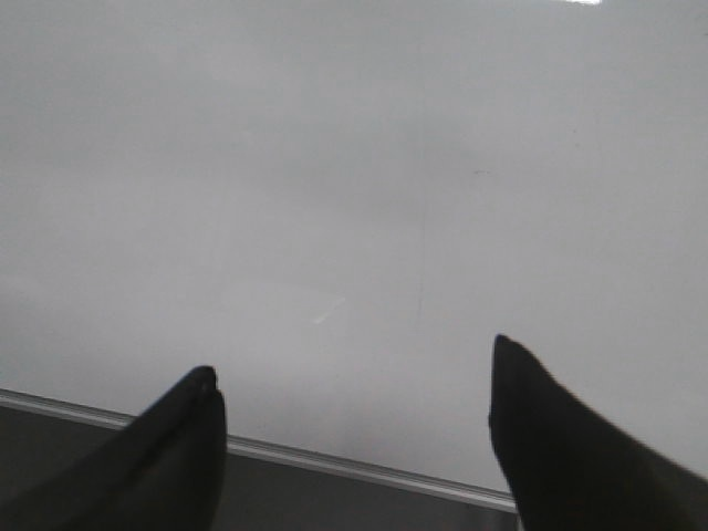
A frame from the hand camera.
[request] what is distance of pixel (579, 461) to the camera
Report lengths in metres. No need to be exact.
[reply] About 0.08 metres.
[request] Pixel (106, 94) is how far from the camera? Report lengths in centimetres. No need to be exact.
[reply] About 34 centimetres.
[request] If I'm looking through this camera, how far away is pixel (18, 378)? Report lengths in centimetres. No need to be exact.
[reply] About 44 centimetres.
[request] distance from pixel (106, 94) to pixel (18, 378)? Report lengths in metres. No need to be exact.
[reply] About 0.26 metres.
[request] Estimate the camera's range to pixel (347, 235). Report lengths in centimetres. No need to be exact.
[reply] About 35 centimetres.
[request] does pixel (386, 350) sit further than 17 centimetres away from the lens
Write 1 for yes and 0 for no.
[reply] 1
